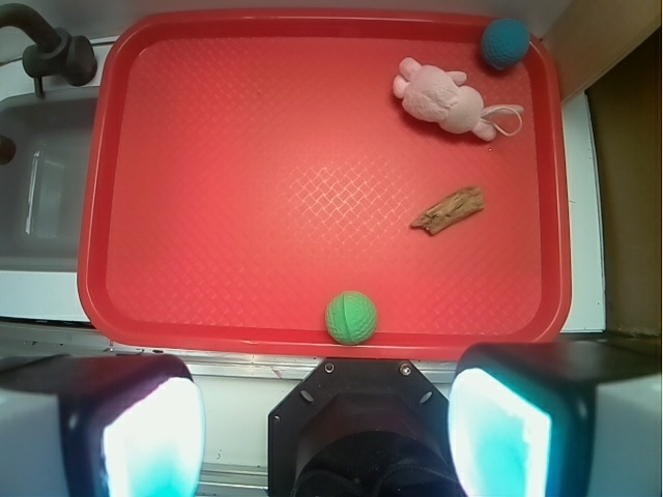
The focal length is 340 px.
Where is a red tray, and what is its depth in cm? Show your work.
Position in the image: (114, 155)
Edge pixels: (89, 174), (565, 192)
Apparent size = sqrt((565 - 89)^2 + (192 - 174)^2) = 476 px
Physical size ≈ 41.3 cm
Distance = focal length * physical size / apparent size = 340 * 41.3 / 476 = 29.5 cm
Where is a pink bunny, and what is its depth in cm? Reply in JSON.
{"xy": [443, 97], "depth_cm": 26.0}
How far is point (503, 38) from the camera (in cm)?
27.6
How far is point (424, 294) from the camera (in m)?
0.28
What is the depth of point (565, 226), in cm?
27.4
